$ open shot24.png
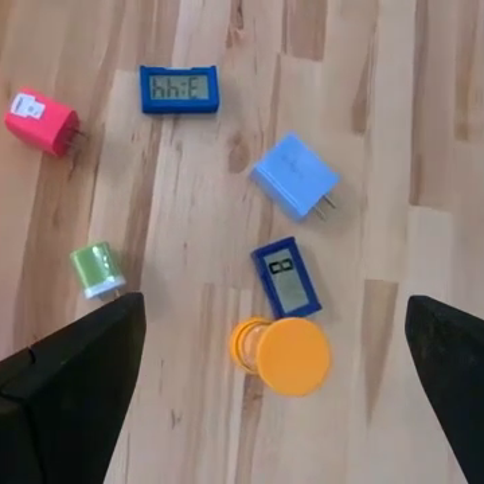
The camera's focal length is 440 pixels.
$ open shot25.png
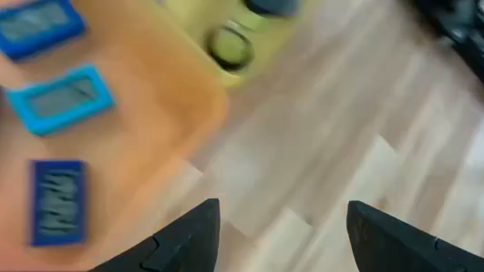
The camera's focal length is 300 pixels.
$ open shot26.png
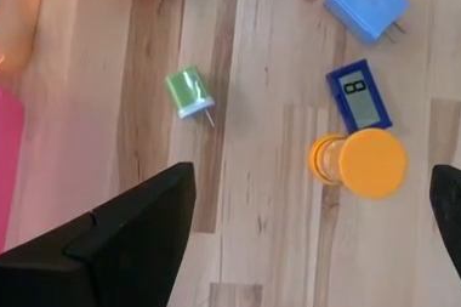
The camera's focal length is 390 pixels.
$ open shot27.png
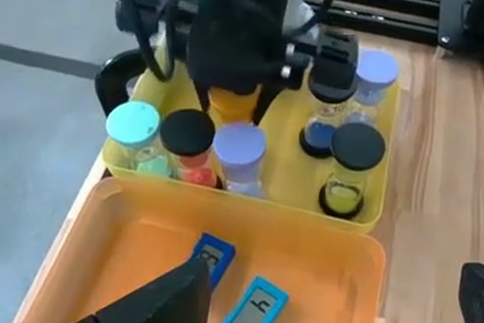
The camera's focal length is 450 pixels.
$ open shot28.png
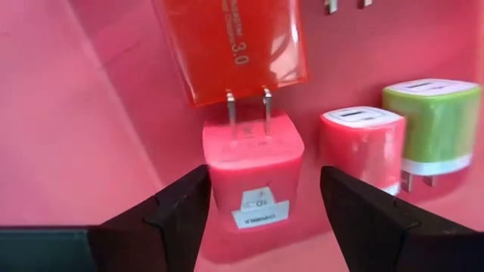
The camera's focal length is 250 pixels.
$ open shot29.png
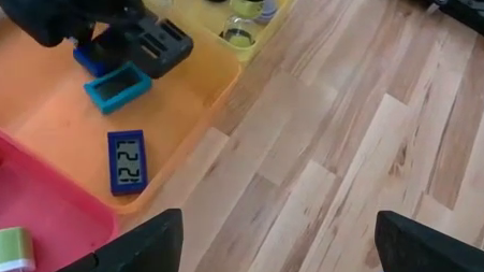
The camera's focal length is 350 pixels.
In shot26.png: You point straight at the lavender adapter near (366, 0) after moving 6 centimetres to the right and 4 centimetres up.
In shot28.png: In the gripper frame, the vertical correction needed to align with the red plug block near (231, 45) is 6 centimetres up.
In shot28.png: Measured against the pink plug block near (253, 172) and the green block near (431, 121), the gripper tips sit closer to the pink plug block.
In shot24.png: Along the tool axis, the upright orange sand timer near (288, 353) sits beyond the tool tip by 12 centimetres.
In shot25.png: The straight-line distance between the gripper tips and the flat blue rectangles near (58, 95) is 21 centimetres.
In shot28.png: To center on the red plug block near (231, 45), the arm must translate left.
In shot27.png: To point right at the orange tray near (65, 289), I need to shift 21 centimetres to the left and 13 centimetres down.
